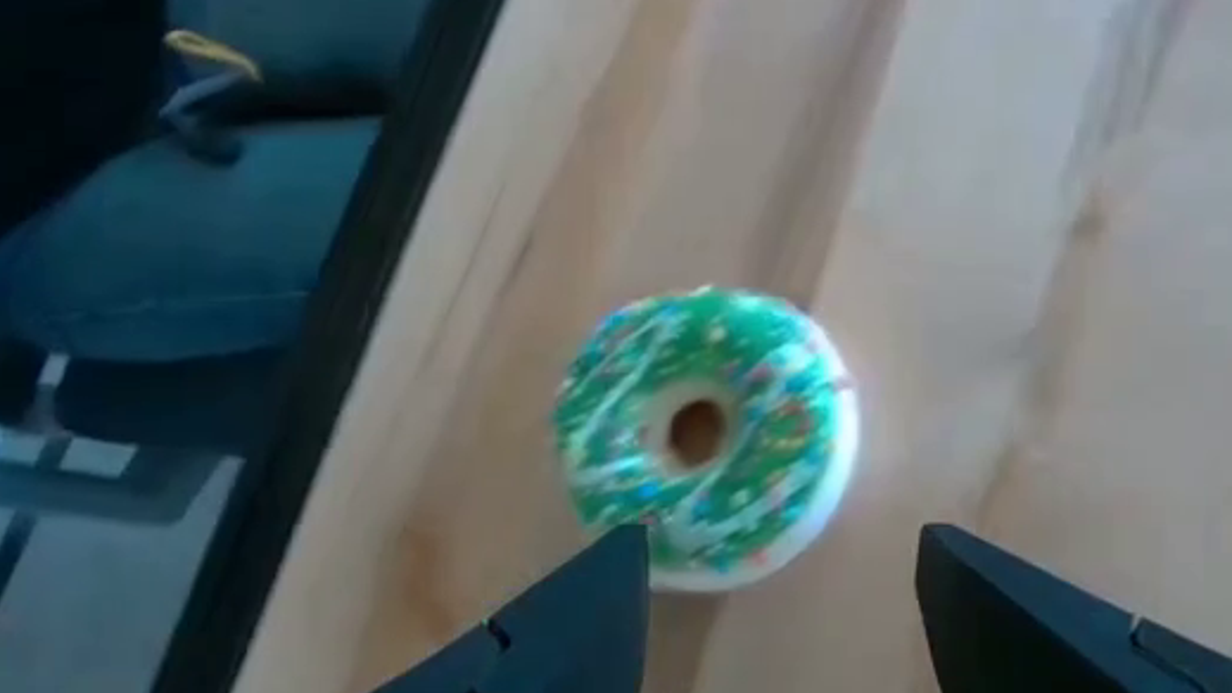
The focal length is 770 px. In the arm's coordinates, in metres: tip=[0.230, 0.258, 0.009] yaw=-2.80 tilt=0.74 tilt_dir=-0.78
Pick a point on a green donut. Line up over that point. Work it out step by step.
Green donut: pixel (703, 437)
Spot straight below the gripper: (835, 569)
Error right in the picture ≈ -0.016 m
Error up in the picture ≈ 0.020 m
Picture right, in the arm's axes = (cos(yaw), sin(yaw)) = (cos(-2.80), sin(-2.80)) = (-0.942, -0.335)
Picture up, in the arm's axes = (-sin(yaw), cos(yaw)) = (0.335, -0.942)
Move = error right * picture right + error up * picture up = -0.016 * (-0.942, -0.335) + 0.020 * (0.335, -0.942) = (0.022, -0.013) m
New position = tip + move = (0.230, 0.258) + (0.022, -0.013) = (0.252, 0.245) m
Length of the move = sqrt(0.022^2 + (-0.013)^2) = 0.026 m
Already lined up (within 0.02 m)? 0.026 >= 0.02, so no
